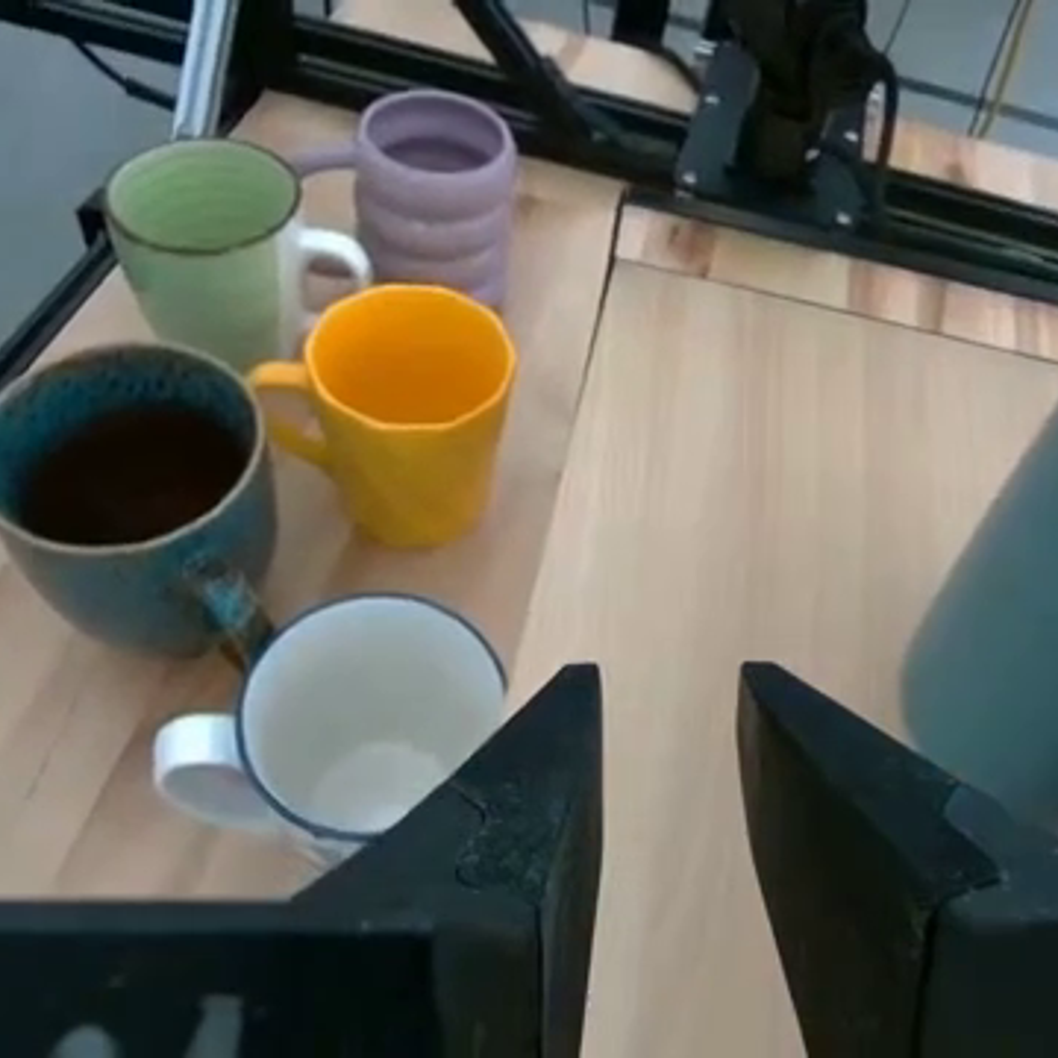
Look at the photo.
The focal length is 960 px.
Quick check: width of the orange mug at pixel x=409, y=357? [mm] 103
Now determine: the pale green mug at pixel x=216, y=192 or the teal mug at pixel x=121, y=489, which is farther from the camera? pale green mug
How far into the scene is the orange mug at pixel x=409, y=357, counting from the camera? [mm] 441
